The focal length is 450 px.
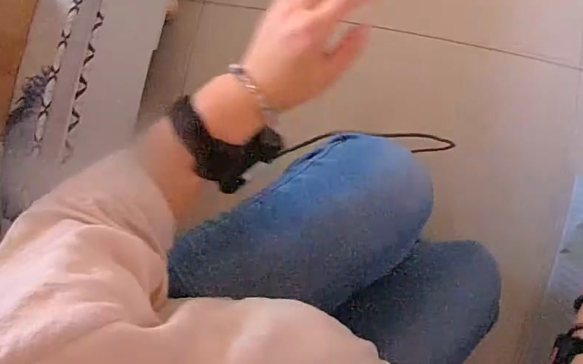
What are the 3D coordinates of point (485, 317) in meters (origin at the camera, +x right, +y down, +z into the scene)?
(0.251, 0.188, 0.542)

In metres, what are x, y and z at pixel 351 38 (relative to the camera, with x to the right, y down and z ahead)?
(0.051, -0.122, 0.368)

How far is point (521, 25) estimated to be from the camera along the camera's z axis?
2.510ft

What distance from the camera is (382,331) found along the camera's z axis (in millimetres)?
523

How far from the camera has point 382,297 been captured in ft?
1.72

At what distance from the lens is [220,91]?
34.3 cm

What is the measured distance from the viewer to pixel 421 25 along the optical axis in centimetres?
86.8

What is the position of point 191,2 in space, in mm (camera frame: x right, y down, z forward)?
(-198, -342, 808)

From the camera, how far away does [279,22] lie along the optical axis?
1.135 ft

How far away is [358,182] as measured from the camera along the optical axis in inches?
19.73

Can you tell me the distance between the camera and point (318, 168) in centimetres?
50.2

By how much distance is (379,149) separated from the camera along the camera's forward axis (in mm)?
507
